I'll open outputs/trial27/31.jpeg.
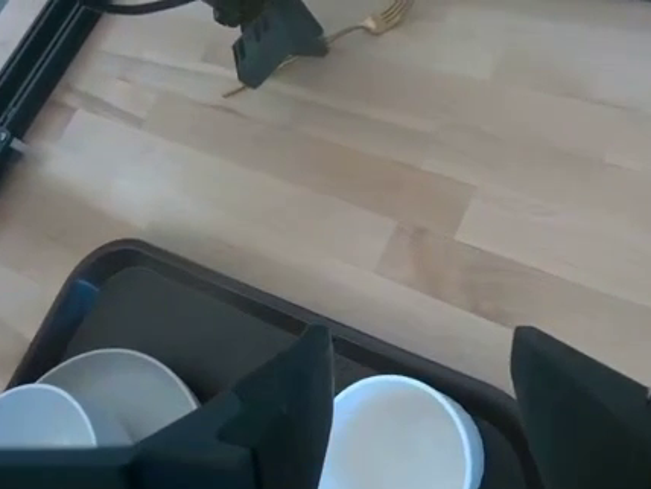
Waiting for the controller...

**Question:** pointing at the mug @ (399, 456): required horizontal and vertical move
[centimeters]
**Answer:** 0.2 left, 13.1 down

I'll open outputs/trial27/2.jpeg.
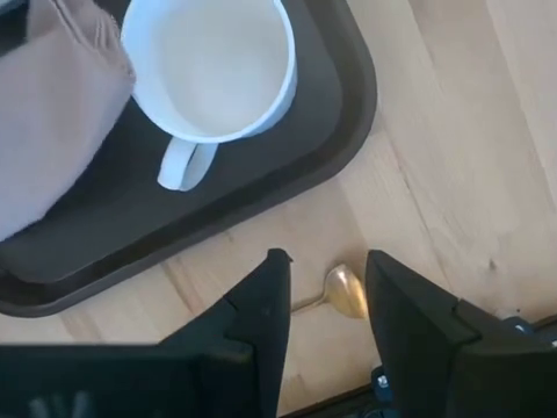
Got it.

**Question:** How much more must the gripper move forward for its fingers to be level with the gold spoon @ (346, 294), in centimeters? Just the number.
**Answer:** 16.1

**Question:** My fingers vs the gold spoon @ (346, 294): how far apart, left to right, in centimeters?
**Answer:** 2.9 right

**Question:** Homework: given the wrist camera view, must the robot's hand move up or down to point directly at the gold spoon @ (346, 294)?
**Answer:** down

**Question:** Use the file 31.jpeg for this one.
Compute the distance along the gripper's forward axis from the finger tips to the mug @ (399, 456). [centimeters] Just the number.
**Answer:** 12.1

